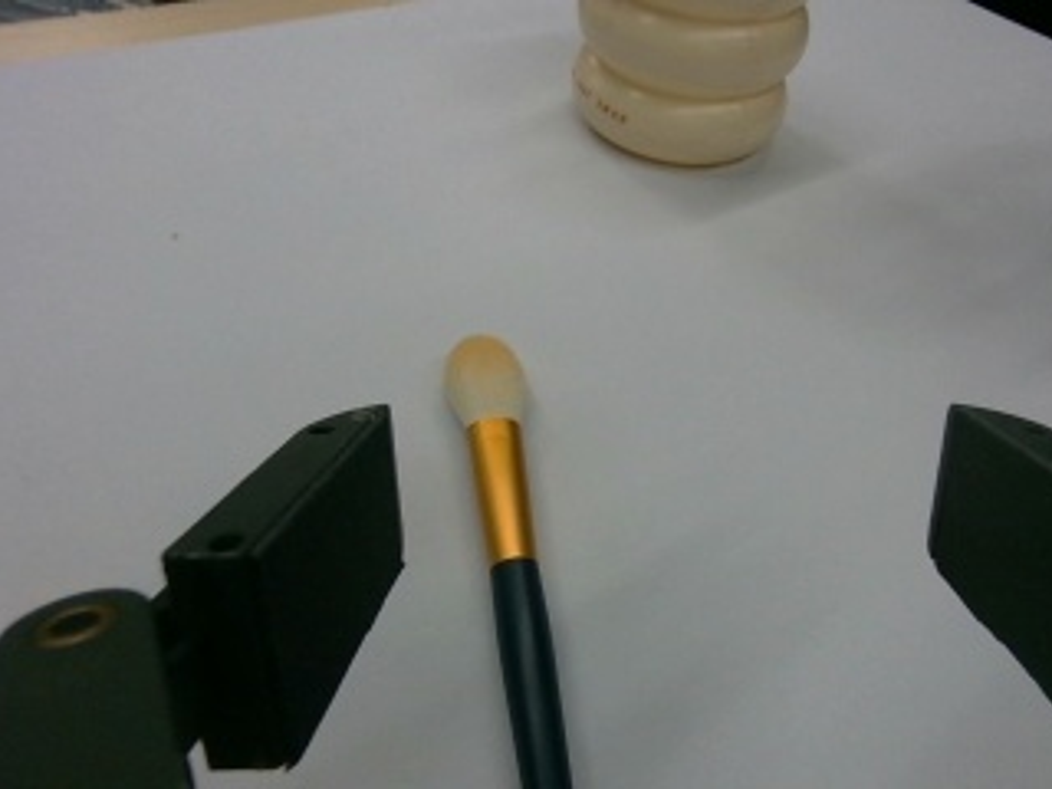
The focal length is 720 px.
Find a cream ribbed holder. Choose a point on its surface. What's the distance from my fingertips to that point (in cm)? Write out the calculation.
Where the fingertips would meet: pixel (672, 442), depth ≈ 11.4 cm
Cream ribbed holder: pixel (685, 60), depth ≈ 28.8 cm
Ahead = object depth - fingertip depth = 28.8 - 11.4 = 17.4 cm
Right of the fingertips ≈ 2.0 cm
Down from the fingertips ≈ -14.3 cm
Straight-line distance = √(ahead² + right² + down²) = √(17.4² + 2.0² + (-14.3)²) = 22.6 cm
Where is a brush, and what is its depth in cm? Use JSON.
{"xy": [481, 369], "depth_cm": 21.8}
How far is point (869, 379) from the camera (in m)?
0.26
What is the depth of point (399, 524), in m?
0.10
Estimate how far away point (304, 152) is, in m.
0.31
